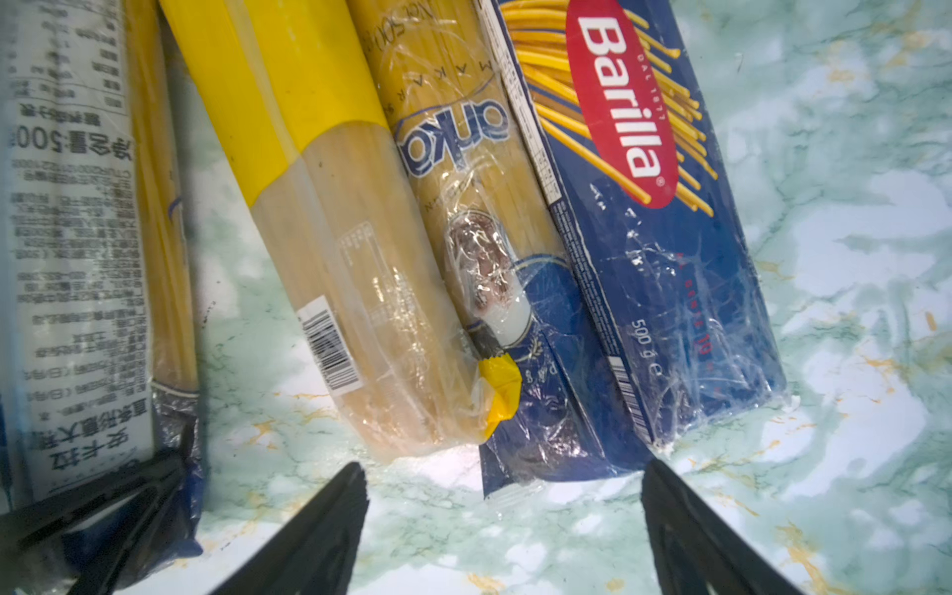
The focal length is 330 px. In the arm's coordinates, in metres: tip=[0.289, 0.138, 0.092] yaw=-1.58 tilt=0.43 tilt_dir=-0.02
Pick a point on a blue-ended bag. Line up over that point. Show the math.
Blue-ended bag: pixel (541, 402)
Spot straight below the gripper: (498, 420)
Gap right in the picture ~ 0.017 m
Gap up in the picture ~ 0.005 m
Picture right, in the arm's axes = (cos(yaw), sin(yaw)) = (cos(-1.58), sin(-1.58)) = (-0.009, -1.000)
Picture up, in the arm's axes = (-sin(yaw), cos(yaw)) = (1.000, -0.009)
Move = gap right * picture right + gap up * picture up = 0.017 * (-0.009, -1.000) + 0.005 * (1.000, -0.009) = (0.005, -0.017) m
Target = tip + move = (0.289, 0.138) + (0.005, -0.017) = (0.294, 0.121) m
Distance to move = sqrt(0.005**2 + (-0.017)**2) = 0.018 m
Lined up before the move (within 0.02 m)? 0.018 < 0.02, so yes
